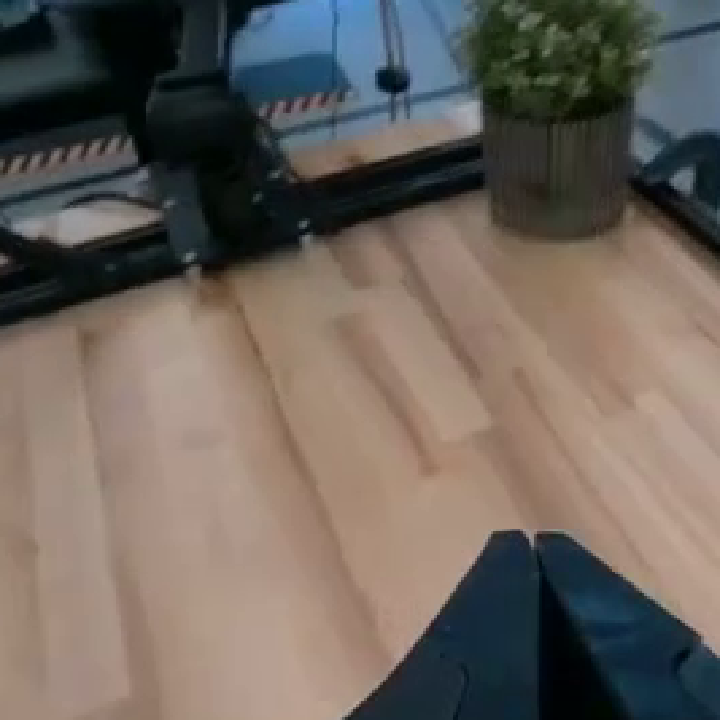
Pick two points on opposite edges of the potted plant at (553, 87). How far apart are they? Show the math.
Real size ≈ 13.6 cm
Edge pixels: (471, 73), (633, 102)
Size in the image = sqrt((633 - 471)^2 + (102 - 73)^2) = 165 px
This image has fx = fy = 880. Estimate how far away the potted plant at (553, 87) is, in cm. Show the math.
Depth = focal length * real size / size in the image = 880 * 13.6 / 165 = 72.5 cm
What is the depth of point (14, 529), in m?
0.588
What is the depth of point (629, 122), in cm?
74.3
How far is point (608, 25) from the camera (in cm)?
68.2
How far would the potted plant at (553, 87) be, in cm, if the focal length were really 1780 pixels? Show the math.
Depth = focal length * real size / size in the image = 1780 * 13.6 / 165 = 146.7 cm
